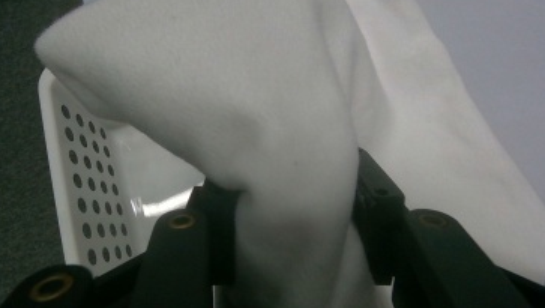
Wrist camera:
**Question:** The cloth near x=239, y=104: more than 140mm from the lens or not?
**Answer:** No

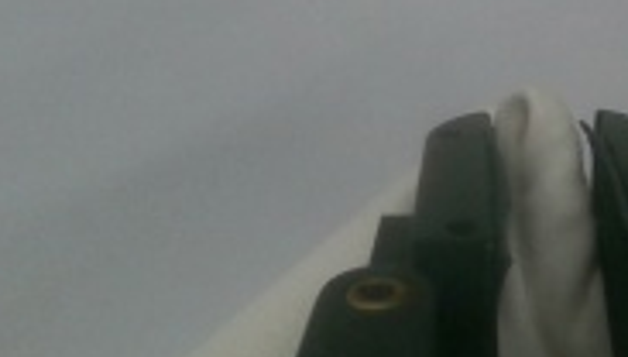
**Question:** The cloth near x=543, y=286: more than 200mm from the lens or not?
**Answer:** No

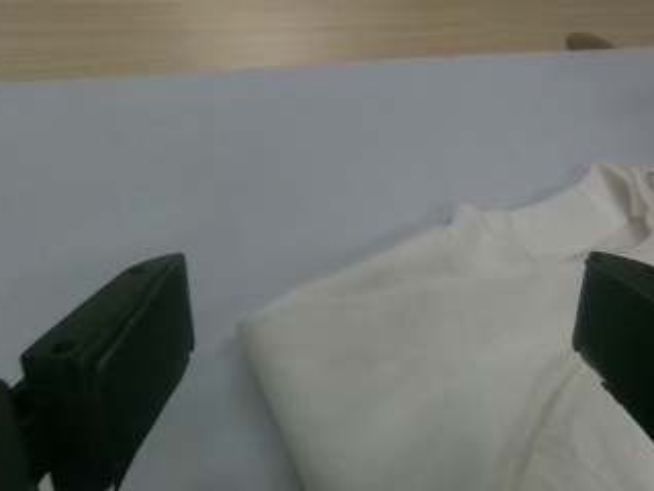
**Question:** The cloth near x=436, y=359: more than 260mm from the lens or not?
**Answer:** No

